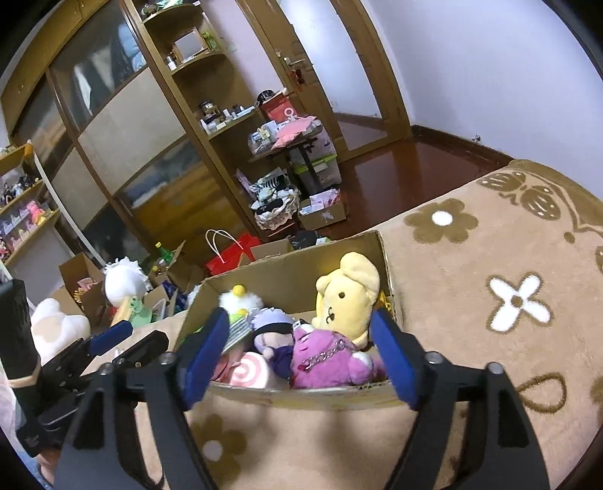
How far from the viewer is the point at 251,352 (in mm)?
245

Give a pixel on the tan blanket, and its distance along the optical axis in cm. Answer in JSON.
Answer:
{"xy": [490, 264], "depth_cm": 22.5}

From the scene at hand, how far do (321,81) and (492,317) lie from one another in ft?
6.151

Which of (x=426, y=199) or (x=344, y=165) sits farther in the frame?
(x=344, y=165)

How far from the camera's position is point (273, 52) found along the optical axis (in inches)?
48.05

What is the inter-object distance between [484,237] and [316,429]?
1.077 feet

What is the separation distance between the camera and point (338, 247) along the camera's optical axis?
0.230 metres

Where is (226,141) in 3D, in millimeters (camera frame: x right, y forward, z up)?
(-445, 1233, 646)

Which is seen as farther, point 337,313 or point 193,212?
point 193,212

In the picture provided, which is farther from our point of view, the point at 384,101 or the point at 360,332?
the point at 384,101

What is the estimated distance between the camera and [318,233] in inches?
48.15

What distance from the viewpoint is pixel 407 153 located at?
158.7 centimetres

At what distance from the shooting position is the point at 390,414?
0.574 feet

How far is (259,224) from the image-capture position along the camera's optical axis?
123.3 centimetres

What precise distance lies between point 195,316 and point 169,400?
0.242 m

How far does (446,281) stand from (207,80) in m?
1.482

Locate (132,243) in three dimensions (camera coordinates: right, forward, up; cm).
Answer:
(-122.6, 137.3, 4.8)

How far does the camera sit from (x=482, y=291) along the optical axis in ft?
0.691
